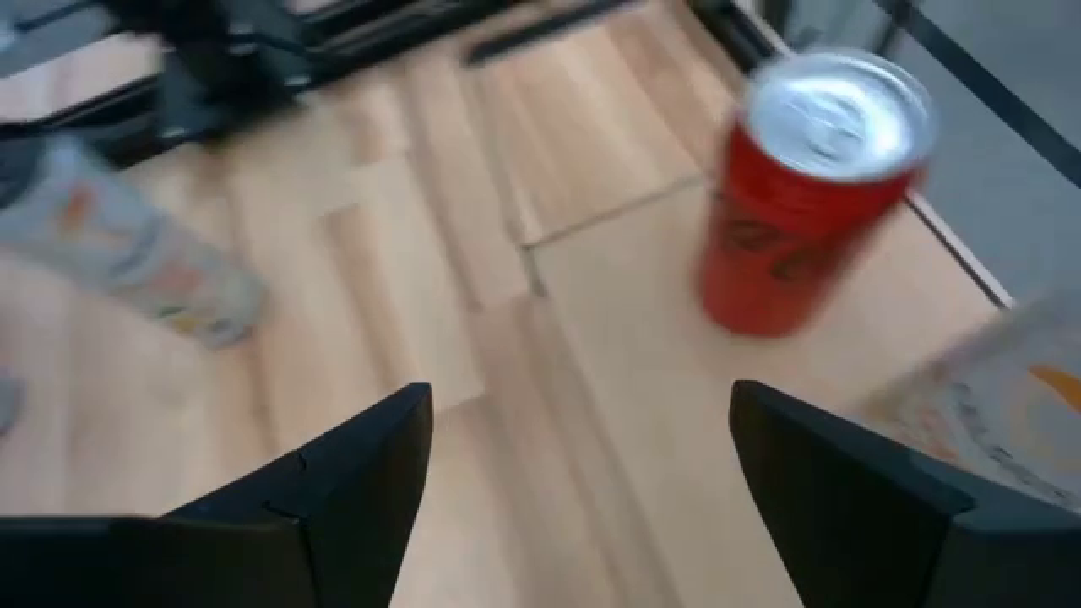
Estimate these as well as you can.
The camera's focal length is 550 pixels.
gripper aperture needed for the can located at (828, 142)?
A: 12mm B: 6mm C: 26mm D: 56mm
D
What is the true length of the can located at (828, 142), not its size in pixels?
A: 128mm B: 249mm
A
